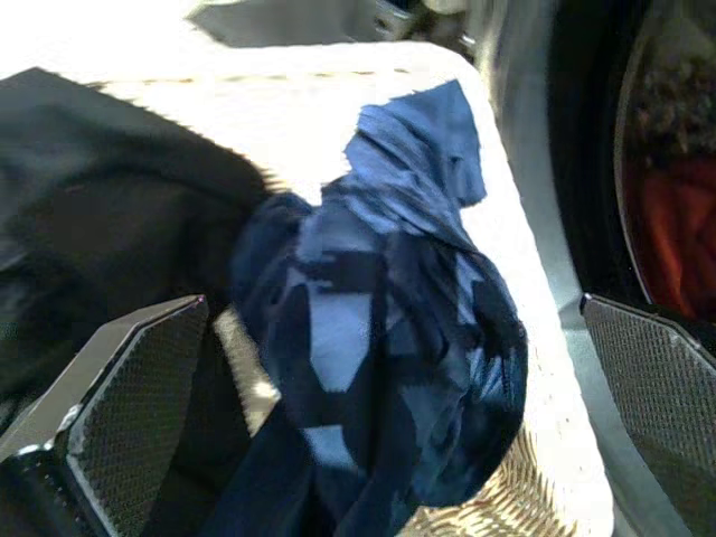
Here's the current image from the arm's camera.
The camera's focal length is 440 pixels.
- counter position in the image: not found
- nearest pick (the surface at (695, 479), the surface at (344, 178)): the surface at (695, 479)
